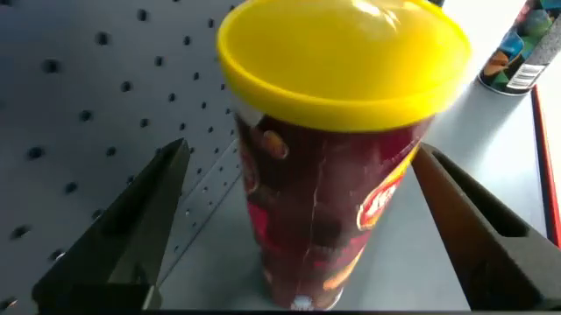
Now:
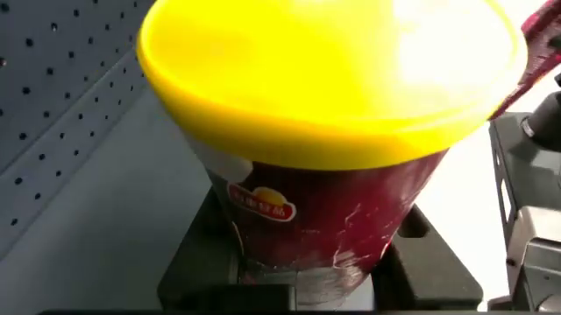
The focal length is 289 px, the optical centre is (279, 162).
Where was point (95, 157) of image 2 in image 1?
[235, 189]
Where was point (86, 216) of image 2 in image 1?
[231, 252]
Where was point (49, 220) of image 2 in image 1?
[198, 250]
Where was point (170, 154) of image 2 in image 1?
hidden
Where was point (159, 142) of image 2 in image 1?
hidden
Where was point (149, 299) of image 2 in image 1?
out of view
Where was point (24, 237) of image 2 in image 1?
[177, 263]
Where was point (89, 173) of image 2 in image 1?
[231, 205]
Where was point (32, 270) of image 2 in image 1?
[186, 301]
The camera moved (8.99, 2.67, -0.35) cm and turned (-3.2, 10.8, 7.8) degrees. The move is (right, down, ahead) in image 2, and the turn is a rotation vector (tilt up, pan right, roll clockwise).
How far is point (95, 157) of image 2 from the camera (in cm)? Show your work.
In image 1: (235, 189)
Lens distortion: small
With the camera's turn undone = (235, 189) rotated by (3.2, -10.8, -7.8) degrees = (181, 183)
Shift in x = 181 − 95 = 86 px
Pixels from centre = 181 − 279 = -98 px
Depth = (focal length × move right − pixels from centre × move ahead) ÷ shift = (289 × 8.99 − (-98) × (-0.35)) ÷ 86 = (2598.11 − 34.3) ÷ 86 = 2563.81 ÷ 86 = 29.8 cm
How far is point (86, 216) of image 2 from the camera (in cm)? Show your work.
In image 1: (231, 252)
Lens distortion: small
With the camera's turn undone = (231, 252) rotated by (3.2, -10.8, -7.8) degrees = (186, 248)
Shift in x = 186 − 86 = 100 px
Pixels from centre = 186 − 279 = -93 px
Depth = (focal length × move right − pixels from centre × move ahead) ÷ shift = (289 × 8.99 − (-93) × (-0.35)) ÷ 100 = (2598.11 − 32.55) ÷ 100 = 2565.56 ÷ 100 = 25.7 cm
